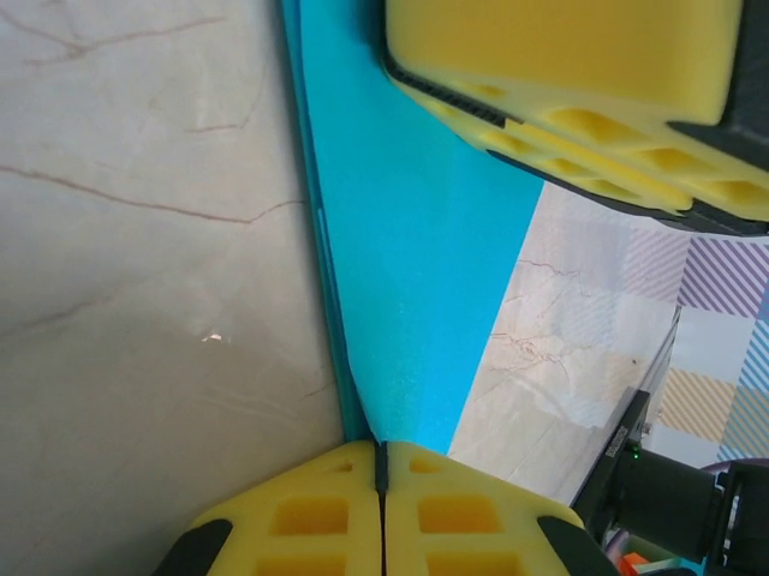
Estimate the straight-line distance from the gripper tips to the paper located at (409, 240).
4cm away.

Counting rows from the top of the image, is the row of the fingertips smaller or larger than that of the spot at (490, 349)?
The row number is larger for the fingertips.

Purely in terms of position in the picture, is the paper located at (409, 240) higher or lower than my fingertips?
The paper located at (409, 240) is higher in the picture.

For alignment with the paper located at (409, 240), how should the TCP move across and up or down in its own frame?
It's 1cm to the right and 4cm up in the gripper's frame.

